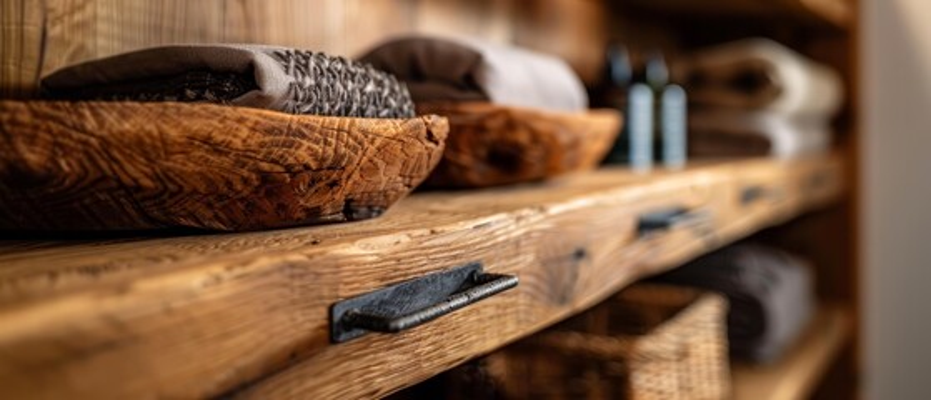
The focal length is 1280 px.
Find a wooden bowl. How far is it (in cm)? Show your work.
Position in the image: (518, 144)
Opposite edges: (443, 152), (617, 135)
Size in pixels = √((617 − 443)² + (152 − 135)²) = 175 px
Actual size ≈ 17.3 cm
Distance = focal length × actual size ÷ size in pixels = 1280 × 17.3 ÷ 175 = 126.5 cm
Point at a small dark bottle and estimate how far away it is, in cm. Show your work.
Position in the image: (632, 109)
Opposite edges: (617, 45), (638, 169)
Size in pixels = √((638 − 617)² + (169 − 45)²) = 126 px
Actual size ≈ 17.5 cm
Distance = focal length × actual size ÷ size in pixels = 1280 × 17.5 ÷ 126 = 177.8 cm
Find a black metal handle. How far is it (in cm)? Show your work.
Position in the image: (415, 302)
Opposite edges: (332, 325), (517, 277)
Size in pixels = √((517 − 332)² + (325 − 277)²) = 191 px
Actual size ≈ 13.5 cm
Distance = focal length × actual size ÷ size in pixels = 1280 × 13.5 ÷ 191 = 90.5 cm
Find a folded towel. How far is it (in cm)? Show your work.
Position in the image: (238, 79)
Opposite edges: (49, 75), (405, 89)
Size in pixels = √((405 − 49)² + (89 − 75)²) = 356 px
Actual size ≈ 26.1 cm
Distance = focal length × actual size ÷ size in pixels = 1280 × 26.1 ÷ 356 = 93.8 cm
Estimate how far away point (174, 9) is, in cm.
117.9
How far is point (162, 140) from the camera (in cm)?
84.2
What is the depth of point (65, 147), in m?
0.826
